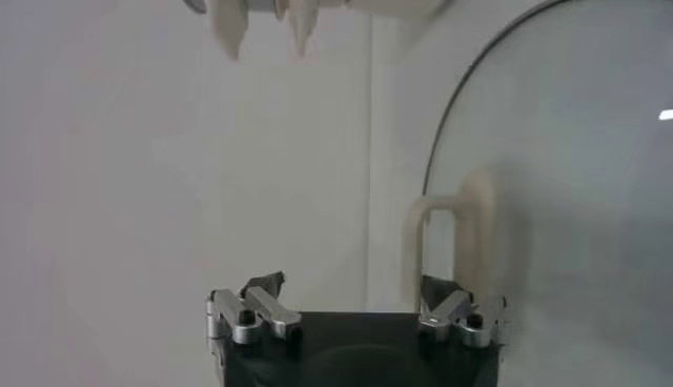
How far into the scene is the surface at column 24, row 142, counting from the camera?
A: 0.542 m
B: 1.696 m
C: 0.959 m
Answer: A
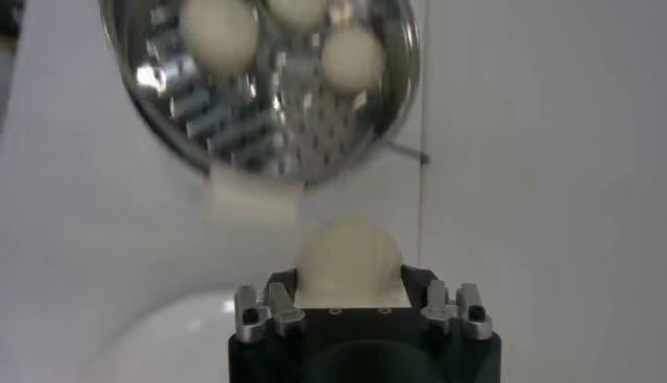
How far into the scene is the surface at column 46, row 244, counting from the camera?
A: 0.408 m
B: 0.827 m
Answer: A
